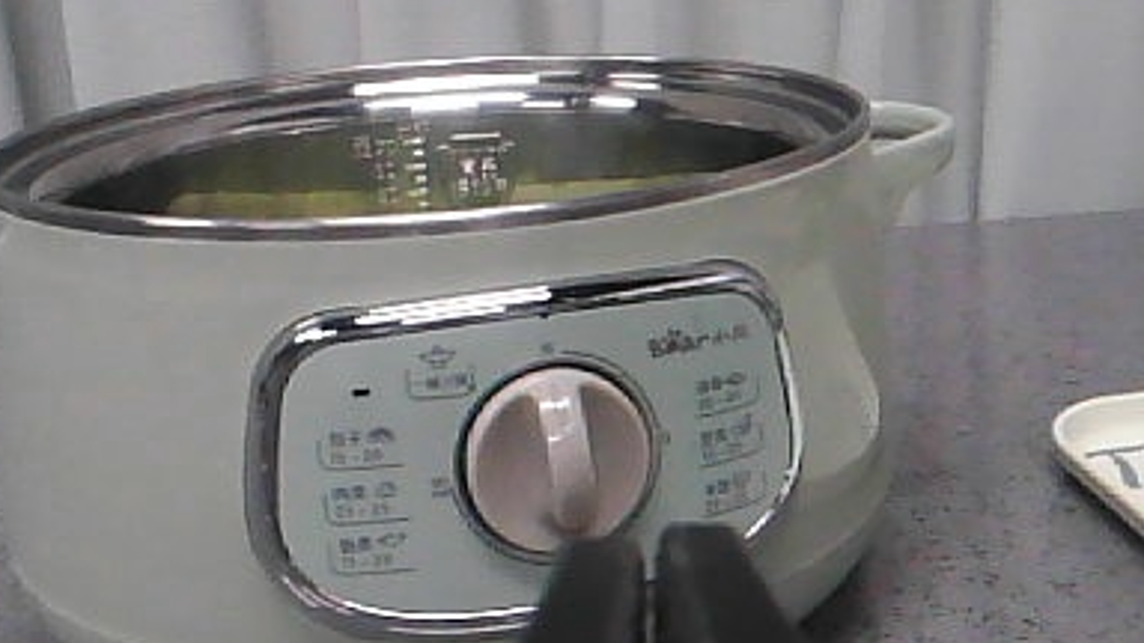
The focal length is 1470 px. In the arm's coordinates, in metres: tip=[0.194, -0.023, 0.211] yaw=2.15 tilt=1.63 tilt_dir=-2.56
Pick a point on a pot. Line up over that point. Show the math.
Pot: pixel (162, 501)
Going straight down, the gripper lands: below the picture
Gap right in the picture ≈ -0.101 m
Gap up in the picture ≈ 0.181 m
Picture right, in the arm's axes = (cos(yaw), sin(yaw)) = (cos(2.15), sin(2.15)) = (-0.547, 0.837)
Picture up, in the arm's axes = (-sin(yaw), cos(yaw)) = (-0.837, -0.547)
Move = gap right × picture right + gap up × picture up = -0.101 × (-0.547, 0.837) + 0.181 × (-0.837, -0.547) = (-0.096, -0.184) m
Target = tip + move = (0.194, -0.023) + (-0.096, -0.184) = (0.098, -0.207) m
Distance to move = √((-0.096)² + (-0.184)²) = 0.208 m
Already lined up (within 0.02 m)? 0.208 ≥ 0.02, so no
